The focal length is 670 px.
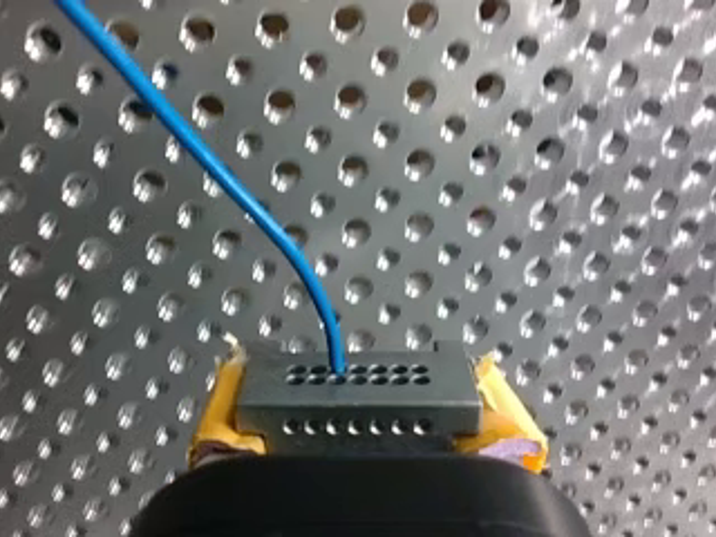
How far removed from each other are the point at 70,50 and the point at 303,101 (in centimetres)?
6.3

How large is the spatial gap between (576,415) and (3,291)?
0.674 ft

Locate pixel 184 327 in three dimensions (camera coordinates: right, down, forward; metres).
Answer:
(-0.057, 0.019, 0.219)

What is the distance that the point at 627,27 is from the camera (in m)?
0.196

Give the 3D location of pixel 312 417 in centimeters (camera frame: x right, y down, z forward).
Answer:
(-0.8, 2.7, 11.9)

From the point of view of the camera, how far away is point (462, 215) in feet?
0.702

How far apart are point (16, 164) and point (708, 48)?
0.662 feet

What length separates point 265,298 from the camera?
21.8cm

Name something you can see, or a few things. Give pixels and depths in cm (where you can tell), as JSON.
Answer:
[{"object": "blue cable", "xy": [240, 191]}, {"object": "dark grey connector", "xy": [356, 392], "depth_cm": 12.1}]

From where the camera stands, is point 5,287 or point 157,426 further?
point 157,426

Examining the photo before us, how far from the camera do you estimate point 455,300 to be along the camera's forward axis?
0.747ft

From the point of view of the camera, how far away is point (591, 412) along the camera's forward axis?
10.08 inches

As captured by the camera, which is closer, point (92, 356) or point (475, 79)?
point (475, 79)

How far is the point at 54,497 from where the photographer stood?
243 millimetres

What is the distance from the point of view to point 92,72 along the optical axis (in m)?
0.185

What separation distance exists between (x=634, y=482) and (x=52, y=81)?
25.6cm

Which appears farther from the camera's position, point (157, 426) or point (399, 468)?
point (157, 426)

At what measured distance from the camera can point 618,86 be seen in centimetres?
20.5
